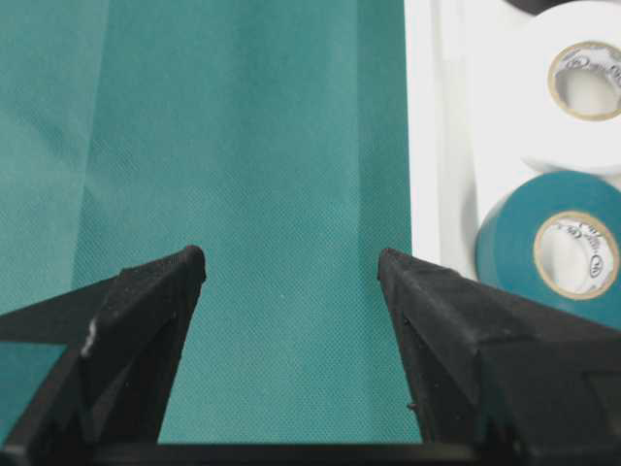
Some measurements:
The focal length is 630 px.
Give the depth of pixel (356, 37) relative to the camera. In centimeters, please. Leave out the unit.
29.6

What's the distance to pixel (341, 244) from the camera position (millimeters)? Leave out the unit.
274

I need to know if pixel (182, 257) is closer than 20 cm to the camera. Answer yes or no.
yes

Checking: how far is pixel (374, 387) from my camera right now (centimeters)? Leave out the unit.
26.2

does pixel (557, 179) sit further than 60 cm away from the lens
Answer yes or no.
no

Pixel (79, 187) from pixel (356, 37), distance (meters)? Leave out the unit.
0.144

